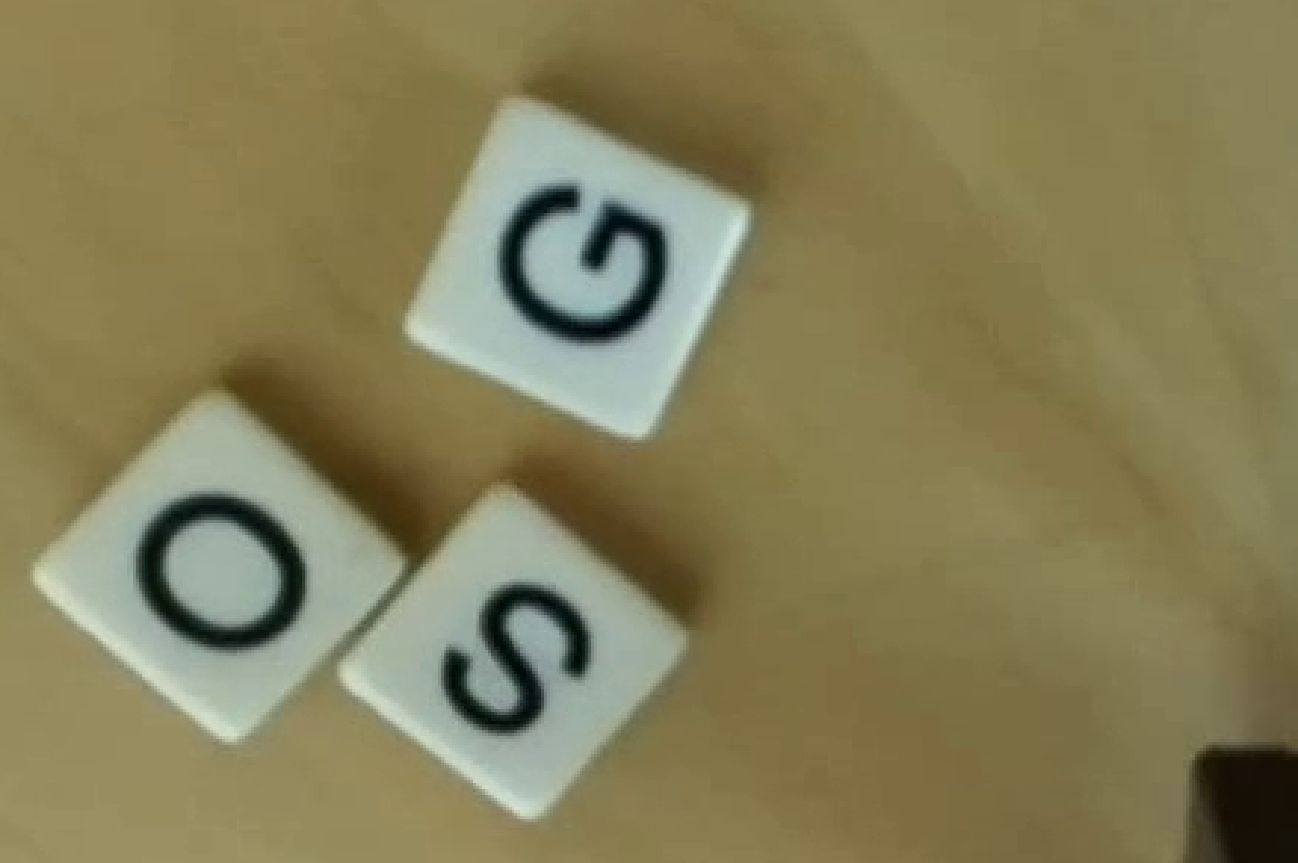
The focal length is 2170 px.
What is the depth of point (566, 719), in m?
0.16
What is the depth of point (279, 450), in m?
0.15
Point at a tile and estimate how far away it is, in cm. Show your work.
Location: (223, 568)
Opposite edges: (118, 473), (321, 663)
Size in the image = sqrt((321 - 118)^2 + (663 - 473)^2) = 278 px
Physical size ≈ 1.9 cm
Distance from the camera = focal length * physical size / size in the image = 2170 * 1.9 / 278 = 14.8 cm
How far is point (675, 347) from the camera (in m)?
0.15
